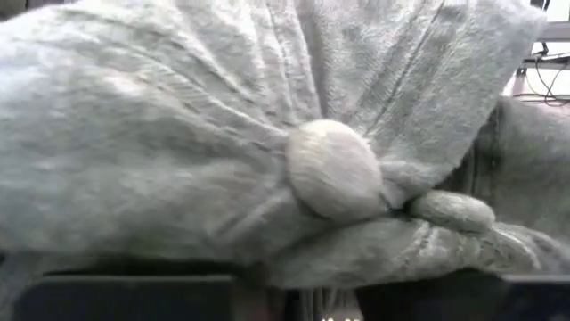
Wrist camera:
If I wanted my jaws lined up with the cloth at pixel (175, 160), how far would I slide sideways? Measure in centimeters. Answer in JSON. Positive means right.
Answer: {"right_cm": -3.2}
